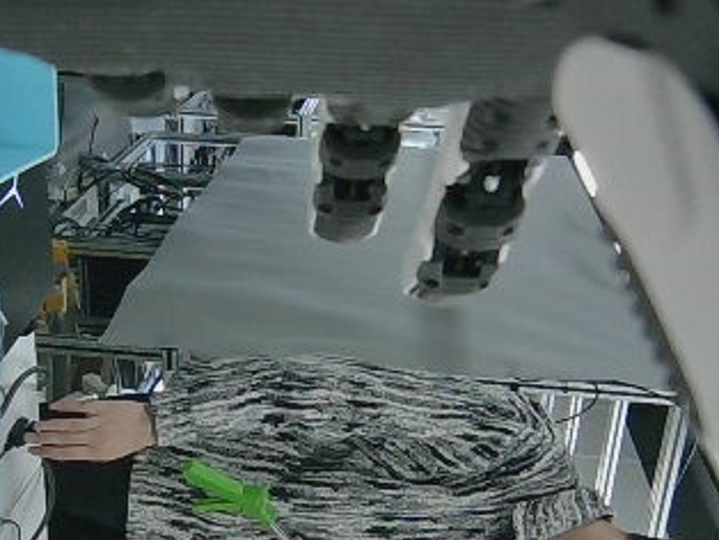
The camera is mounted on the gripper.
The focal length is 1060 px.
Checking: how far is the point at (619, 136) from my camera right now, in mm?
~124 mm.
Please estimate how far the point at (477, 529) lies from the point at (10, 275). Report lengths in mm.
~843 mm.
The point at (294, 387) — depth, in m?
~1.676 m.
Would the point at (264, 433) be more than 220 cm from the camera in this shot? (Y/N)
N.
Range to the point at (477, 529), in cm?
~165.9 cm.
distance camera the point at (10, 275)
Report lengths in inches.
~47.9 in.
